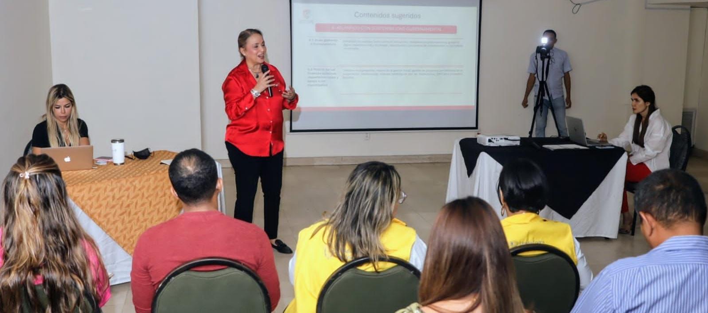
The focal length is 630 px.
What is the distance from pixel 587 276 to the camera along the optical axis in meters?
2.42

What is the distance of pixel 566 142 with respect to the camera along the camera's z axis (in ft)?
15.4

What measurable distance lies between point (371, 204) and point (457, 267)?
2.37 ft

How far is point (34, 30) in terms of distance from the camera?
18.2ft

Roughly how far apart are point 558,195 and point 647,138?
83 cm

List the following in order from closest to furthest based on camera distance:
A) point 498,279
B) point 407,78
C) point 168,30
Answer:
point 498,279 < point 168,30 < point 407,78

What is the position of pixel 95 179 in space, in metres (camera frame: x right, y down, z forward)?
(-1.36, 0.12, 3.32)

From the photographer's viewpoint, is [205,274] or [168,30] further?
[168,30]

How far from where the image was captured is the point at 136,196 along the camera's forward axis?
3.39m

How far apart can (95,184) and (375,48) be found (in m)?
4.58

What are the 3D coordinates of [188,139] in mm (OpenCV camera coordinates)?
(-1724, -173, 6571)

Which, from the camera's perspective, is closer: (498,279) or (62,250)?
(498,279)

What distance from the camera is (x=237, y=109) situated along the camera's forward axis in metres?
3.81

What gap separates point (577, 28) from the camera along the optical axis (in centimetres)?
775

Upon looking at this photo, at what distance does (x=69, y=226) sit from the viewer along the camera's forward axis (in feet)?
6.02

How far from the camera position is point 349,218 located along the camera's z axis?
1.97 metres

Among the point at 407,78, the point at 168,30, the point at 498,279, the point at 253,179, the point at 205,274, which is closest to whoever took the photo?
the point at 498,279

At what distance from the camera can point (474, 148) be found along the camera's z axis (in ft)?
14.6

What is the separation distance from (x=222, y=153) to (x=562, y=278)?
18.2 ft

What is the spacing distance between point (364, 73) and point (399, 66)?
426 millimetres

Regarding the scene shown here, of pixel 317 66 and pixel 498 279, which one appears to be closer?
pixel 498 279

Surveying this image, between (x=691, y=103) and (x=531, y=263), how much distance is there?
740 centimetres

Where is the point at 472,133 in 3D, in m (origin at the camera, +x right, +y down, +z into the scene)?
(1.46, -0.28, 7.77)
